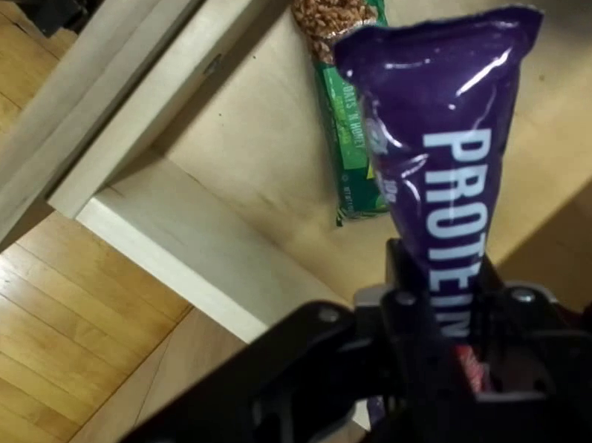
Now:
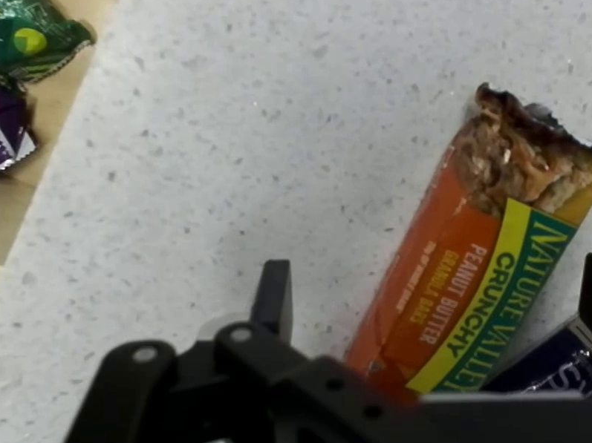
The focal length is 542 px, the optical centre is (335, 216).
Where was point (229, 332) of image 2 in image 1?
on the gripper
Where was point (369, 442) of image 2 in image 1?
on the gripper
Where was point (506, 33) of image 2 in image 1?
out of view
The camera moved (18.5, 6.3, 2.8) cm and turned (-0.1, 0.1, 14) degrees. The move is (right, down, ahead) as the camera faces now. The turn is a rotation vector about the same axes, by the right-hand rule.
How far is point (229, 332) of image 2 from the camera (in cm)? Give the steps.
In image 1: it moves with the camera, so can't triangulate
Depth ≈ 11.2 cm
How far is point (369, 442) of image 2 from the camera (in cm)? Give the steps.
In image 1: it moves with the camera, so can't triangulate
Depth ≈ 7.7 cm
